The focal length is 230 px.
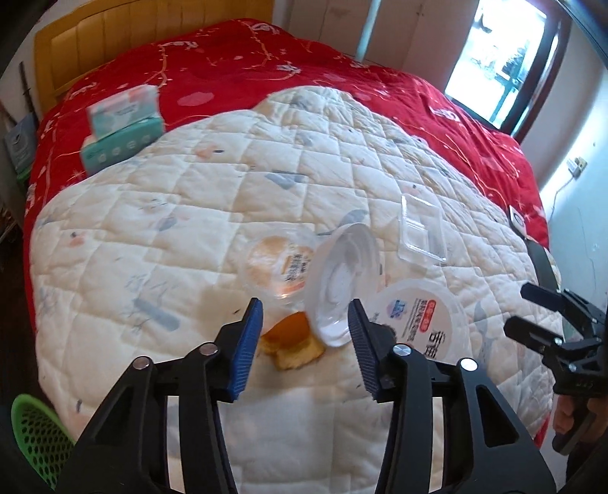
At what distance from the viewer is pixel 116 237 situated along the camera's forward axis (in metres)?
0.180

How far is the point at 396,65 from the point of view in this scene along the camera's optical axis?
125.5cm

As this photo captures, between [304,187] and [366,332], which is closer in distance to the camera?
[366,332]

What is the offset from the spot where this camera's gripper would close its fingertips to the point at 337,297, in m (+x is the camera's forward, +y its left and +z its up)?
(0.044, -0.024, -0.005)

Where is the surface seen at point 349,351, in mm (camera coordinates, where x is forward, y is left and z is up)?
(176, -35, -87)

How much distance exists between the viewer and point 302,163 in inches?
12.04

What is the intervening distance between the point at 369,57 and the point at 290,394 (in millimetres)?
2068

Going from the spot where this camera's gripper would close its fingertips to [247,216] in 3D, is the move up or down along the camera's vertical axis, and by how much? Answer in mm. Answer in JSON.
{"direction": "up", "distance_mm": 65}

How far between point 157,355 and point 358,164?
1.140ft

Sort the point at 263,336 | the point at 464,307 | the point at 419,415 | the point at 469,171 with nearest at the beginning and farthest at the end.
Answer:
1. the point at 419,415
2. the point at 263,336
3. the point at 464,307
4. the point at 469,171

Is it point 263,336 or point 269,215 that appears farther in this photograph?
point 269,215

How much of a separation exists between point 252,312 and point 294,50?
1367 millimetres

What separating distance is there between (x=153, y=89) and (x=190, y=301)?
0.342m

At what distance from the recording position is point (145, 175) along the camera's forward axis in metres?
0.238

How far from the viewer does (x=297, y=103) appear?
1.403 ft

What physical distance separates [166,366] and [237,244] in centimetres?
15.5

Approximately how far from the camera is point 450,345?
127 mm

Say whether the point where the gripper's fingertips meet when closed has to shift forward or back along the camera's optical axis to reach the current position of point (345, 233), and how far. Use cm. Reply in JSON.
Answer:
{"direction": "forward", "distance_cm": 2.8}

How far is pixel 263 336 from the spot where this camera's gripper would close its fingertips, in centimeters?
4.8

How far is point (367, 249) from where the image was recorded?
0.613 ft

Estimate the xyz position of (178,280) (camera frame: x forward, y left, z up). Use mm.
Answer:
(177, 108, -30)

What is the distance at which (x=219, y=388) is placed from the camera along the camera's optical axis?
6.0cm

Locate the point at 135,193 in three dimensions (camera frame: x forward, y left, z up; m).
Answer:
(0.218, 0.202, 0.061)

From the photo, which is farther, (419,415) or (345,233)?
(345,233)

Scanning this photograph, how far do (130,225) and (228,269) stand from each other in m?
0.122

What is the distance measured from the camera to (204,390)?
5.4 centimetres

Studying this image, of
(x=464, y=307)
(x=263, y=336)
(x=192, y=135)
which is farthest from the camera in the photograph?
(x=192, y=135)
